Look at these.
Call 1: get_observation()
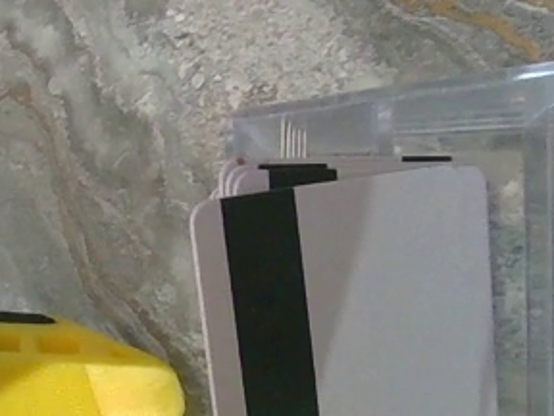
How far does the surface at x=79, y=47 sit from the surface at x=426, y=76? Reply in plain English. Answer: It comes to 105 mm.
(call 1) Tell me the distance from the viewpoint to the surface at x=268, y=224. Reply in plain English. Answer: Around 99 mm.
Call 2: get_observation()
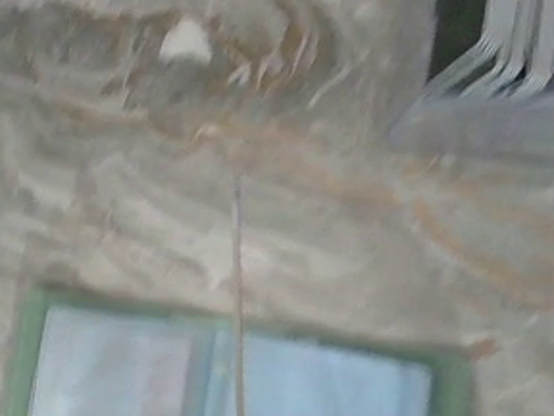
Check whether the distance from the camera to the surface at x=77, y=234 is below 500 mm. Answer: Yes.
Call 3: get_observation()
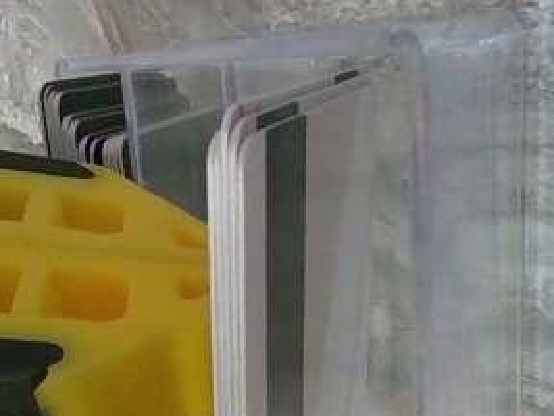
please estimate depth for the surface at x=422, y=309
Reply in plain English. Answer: Its depth is about 157 mm.
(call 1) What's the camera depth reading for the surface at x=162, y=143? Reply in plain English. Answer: Maybe 206 mm.
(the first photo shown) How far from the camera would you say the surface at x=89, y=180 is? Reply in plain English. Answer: Approximately 217 mm.
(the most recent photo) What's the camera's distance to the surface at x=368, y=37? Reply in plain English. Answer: I'd estimate 152 mm.
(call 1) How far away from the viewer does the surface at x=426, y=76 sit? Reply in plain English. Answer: The camera is 174 mm from the surface at x=426, y=76.
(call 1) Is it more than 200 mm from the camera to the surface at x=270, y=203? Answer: No.
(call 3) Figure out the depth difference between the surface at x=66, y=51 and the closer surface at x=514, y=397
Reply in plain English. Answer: 84 mm farther.
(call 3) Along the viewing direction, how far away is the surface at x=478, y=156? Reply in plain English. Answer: 142 mm or so.
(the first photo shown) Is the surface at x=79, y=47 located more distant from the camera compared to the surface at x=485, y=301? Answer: Yes.
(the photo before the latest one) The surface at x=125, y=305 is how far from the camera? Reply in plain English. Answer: About 269 mm from the camera.
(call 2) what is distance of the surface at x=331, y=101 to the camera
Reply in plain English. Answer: I'd say 262 mm.
